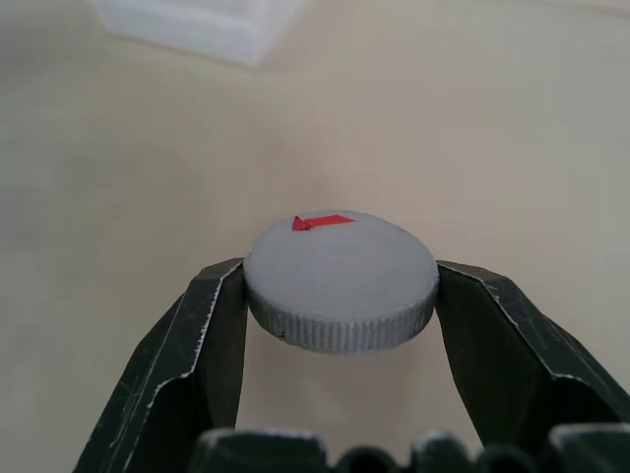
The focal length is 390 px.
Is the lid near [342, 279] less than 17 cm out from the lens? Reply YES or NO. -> YES
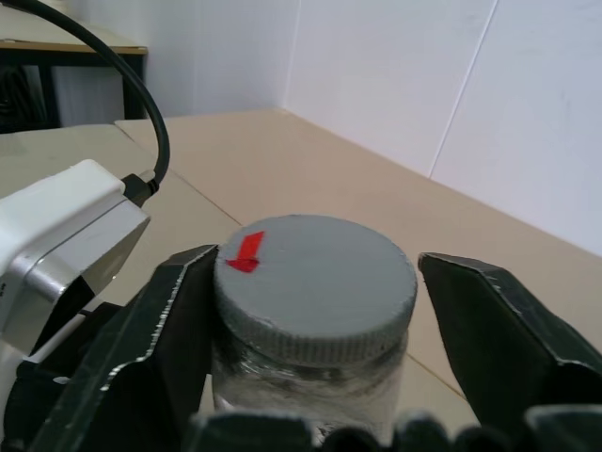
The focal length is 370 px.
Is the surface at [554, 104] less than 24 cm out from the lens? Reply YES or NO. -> NO
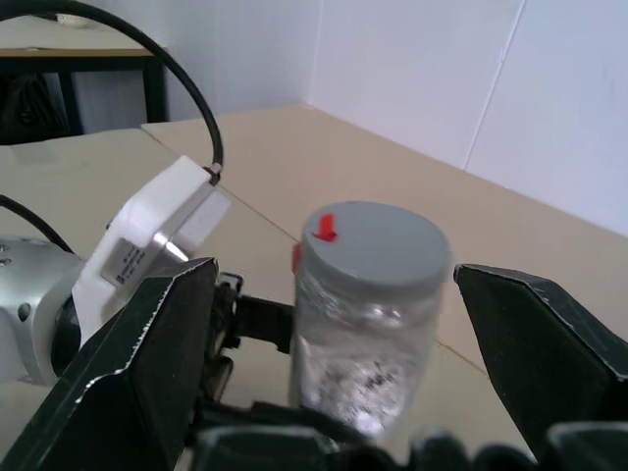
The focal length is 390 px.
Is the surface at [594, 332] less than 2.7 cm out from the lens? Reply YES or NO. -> NO
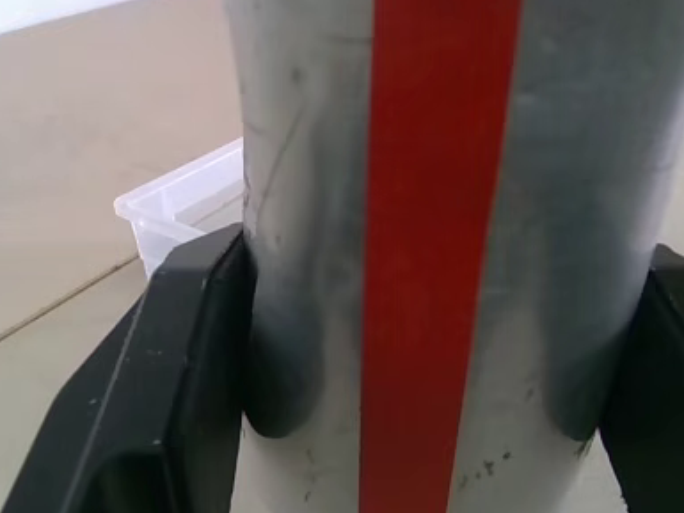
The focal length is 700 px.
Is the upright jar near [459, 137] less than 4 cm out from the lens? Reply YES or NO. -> NO
